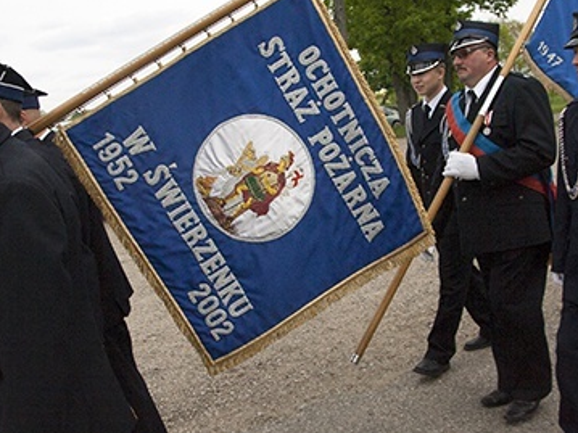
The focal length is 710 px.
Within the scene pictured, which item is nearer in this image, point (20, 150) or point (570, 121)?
point (20, 150)

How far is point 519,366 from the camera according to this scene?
13.0ft

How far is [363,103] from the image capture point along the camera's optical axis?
3554 mm

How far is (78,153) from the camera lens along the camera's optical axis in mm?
3316

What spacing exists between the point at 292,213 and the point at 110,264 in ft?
3.01

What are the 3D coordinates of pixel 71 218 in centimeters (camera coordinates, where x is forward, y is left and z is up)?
(222, 67, 0)

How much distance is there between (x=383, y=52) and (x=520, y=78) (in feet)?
94.8

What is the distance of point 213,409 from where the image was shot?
4615 millimetres

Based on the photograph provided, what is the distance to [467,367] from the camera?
472 centimetres

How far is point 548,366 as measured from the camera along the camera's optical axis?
13.0 ft

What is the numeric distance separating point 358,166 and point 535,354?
1.49 m

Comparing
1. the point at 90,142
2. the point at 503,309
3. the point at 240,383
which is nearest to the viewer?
the point at 90,142

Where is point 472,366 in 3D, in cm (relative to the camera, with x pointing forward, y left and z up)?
(474, -124, -101)

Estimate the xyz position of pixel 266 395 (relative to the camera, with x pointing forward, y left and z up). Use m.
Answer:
(4.70, 0.15, -1.18)

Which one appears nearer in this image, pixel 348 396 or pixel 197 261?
pixel 197 261

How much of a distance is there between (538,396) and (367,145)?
173 cm

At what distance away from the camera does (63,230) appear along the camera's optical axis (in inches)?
81.0

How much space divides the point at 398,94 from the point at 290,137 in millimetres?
30533

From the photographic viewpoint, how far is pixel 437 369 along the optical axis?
4.60m

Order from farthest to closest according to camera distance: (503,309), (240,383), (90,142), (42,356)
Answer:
1. (240,383)
2. (503,309)
3. (90,142)
4. (42,356)

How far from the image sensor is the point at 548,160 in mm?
3836

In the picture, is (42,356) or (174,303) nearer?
(42,356)

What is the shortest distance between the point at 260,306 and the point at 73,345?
1597 mm
